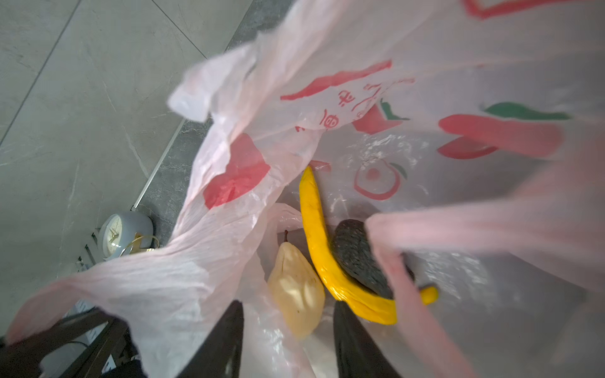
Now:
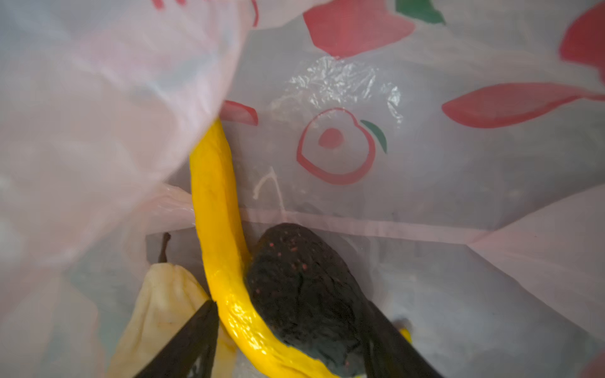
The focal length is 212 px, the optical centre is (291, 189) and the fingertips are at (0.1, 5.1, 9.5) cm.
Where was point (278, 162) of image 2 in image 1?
[344, 190]
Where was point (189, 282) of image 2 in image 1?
[300, 252]
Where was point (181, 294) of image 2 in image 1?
[297, 256]
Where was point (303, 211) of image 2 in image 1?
[360, 217]
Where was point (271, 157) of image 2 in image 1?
[339, 188]
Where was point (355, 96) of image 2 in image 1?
[384, 151]
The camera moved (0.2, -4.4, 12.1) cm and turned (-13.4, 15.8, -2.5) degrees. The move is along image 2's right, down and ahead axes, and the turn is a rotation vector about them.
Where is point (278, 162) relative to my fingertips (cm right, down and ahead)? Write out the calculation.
In image 1: (344, 190)
Lens distortion: small, but non-square pixels can throw off triangulation
Estimated depth ≈ 14.6 cm
Right of the camera ≈ -0.9 cm
Down from the camera ≈ -1.7 cm
Offset = (right, down, depth) - fingertips = (-0.9, -1.7, 14.6) - (0.1, 5.1, 9.5) = (-1.0, -6.8, 5.1) cm
Is that point where the fingertips would close? no
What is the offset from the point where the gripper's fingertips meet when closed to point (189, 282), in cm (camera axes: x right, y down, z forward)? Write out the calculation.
In image 1: (300, 252)
Lens distortion: small
With the camera's turn undone = (300, 252) rotated by (13.4, -15.8, 2.5) degrees = (240, 200)
Disparity in y = 200 - 282 = -82 px
Pixels from centre = 200 - 189 = 11 px
Depth = (focal length · move down - pixels from centre · move ahead) / disparity = (212 · (-4.4) - 11 · 12.1) / (-82) = (-932.8 - 133.1) / (-82) = -1065.9 / (-82) = 13.0 cm
Right of the camera ≈ -6.2 cm
Down from the camera ≈ 5.3 cm
Offset = (right, down, depth) - fingertips = (-6.2, 5.3, 13.0) - (0.1, 5.1, 9.5) = (-6.3, 0.2, 3.5) cm
Is that point where the fingertips would close? no
